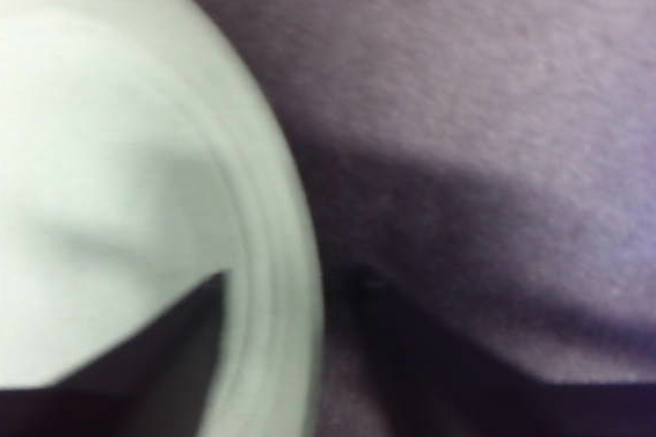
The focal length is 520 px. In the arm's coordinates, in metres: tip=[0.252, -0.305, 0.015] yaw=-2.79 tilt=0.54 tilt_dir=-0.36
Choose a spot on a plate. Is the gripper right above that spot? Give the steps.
Plate: at (106, 166)
Going straight down, the gripper lands at: (293, 285)
Error right in the picture ≈ -0.061 m
Error up in the picture ≈ 0.031 m
Picture right, in the arm's axes = (cos(yaw), sin(yaw)) = (cos(-2.79), sin(-2.79)) = (-0.939, -0.344)
Picture up, in the arm's axes = (-sin(yaw), cos(yaw)) = (0.344, -0.939)
Move = error right × picture right + error up × picture up = -0.061 × (-0.939, -0.344) + 0.031 × (0.344, -0.939) = (0.068, -0.008) m
Goal = tip + move = (0.252, -0.305) + (0.068, -0.008) = (0.320, -0.313) m
Distance to move = √(0.068² + (-0.008)²) = 0.068 m
Lined up (within 0.02 m)? 0.068 ≥ 0.02, so no
